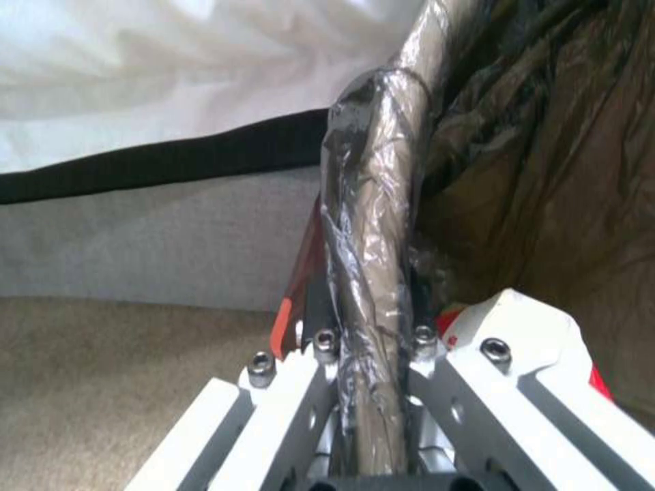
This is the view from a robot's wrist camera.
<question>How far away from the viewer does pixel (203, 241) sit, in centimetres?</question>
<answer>34.9 cm, roughly.</answer>
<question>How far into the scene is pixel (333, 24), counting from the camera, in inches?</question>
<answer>It's 7.4 in away.</answer>
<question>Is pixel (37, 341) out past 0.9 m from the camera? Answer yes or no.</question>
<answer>No.</answer>
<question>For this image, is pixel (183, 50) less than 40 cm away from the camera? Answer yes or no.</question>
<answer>Yes.</answer>
